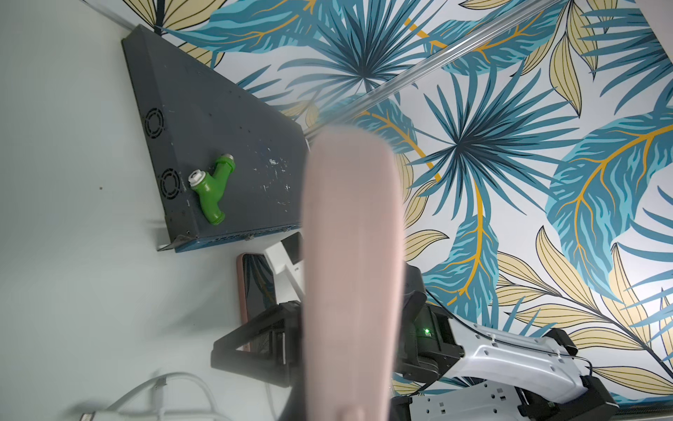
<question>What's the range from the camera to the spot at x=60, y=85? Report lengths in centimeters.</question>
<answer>24.9 cm</answer>
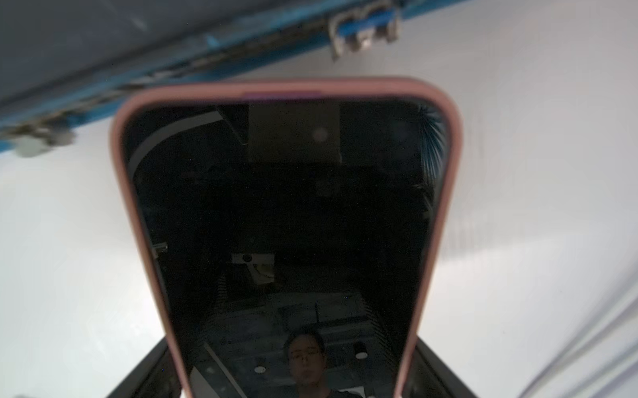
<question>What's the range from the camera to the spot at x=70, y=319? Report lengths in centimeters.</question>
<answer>11.9 cm</answer>
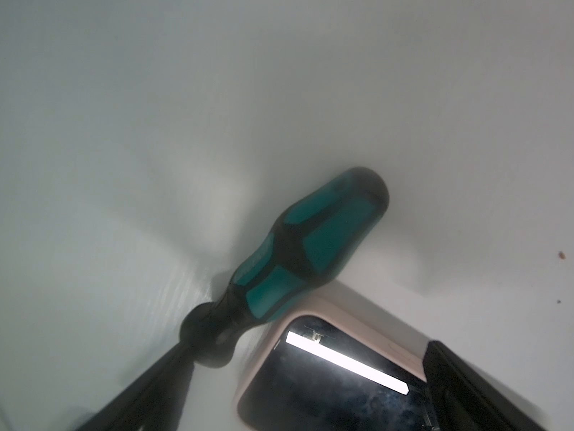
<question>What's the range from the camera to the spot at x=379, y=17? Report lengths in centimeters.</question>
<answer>8.5 cm</answer>
